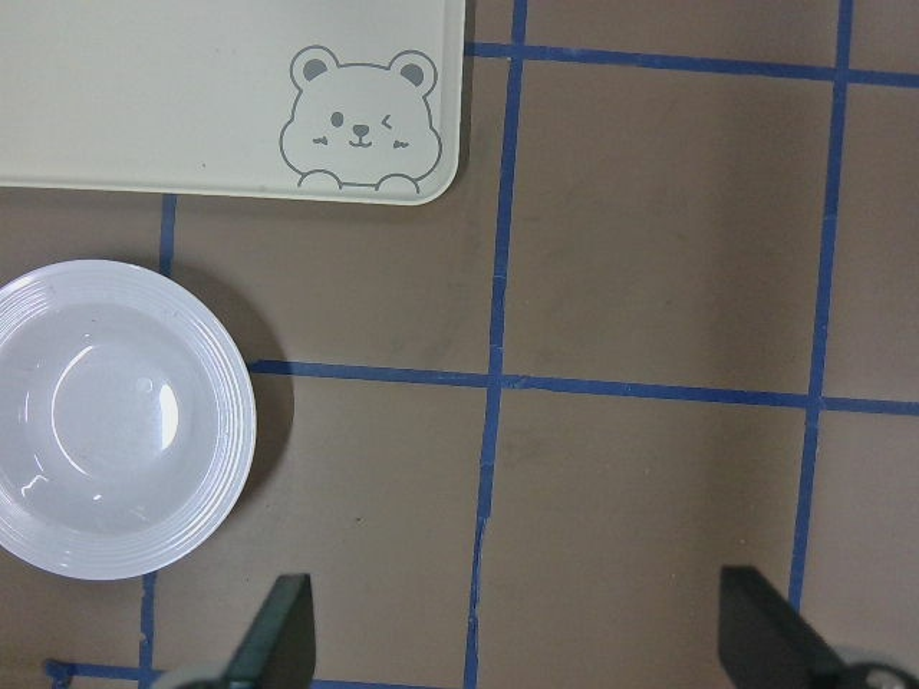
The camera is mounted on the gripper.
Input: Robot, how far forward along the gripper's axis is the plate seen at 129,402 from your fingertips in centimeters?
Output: The approach depth from the fingertips to the plate seen at 129,402 is about 32.6 cm.
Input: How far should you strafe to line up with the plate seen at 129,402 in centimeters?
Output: Seen from the wrist camera, the plate seen at 129,402 is offset from the fingertips by 25.5 cm to the left.
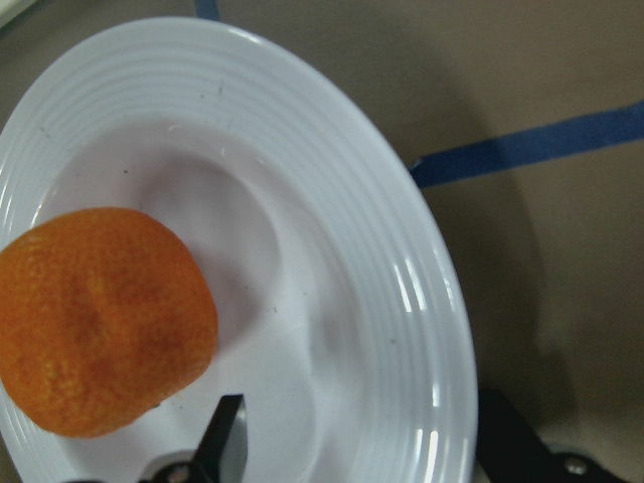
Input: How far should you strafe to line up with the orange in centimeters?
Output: Seen from the wrist camera, the orange is offset from the fingertips by 7.4 cm to the left.
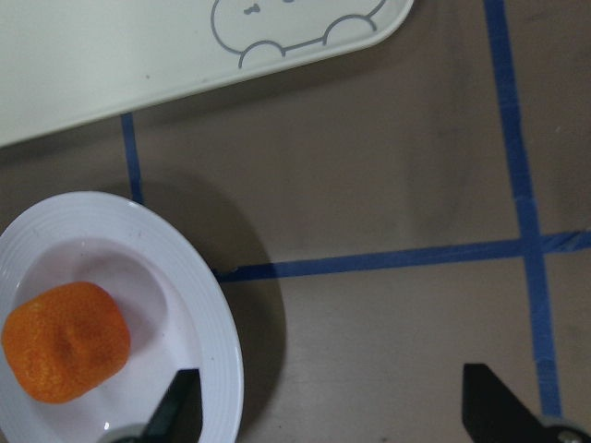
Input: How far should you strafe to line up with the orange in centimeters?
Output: Seen from the wrist camera, the orange is offset from the fingertips by 15.0 cm to the left.
